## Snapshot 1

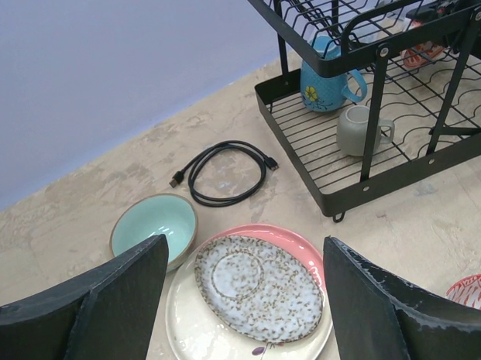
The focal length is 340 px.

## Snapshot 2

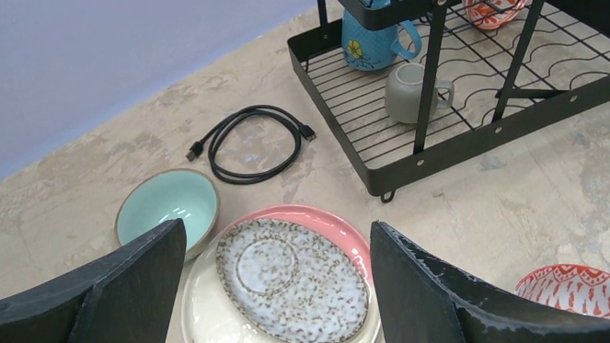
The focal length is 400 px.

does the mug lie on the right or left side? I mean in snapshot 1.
Right

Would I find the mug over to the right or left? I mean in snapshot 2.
Right

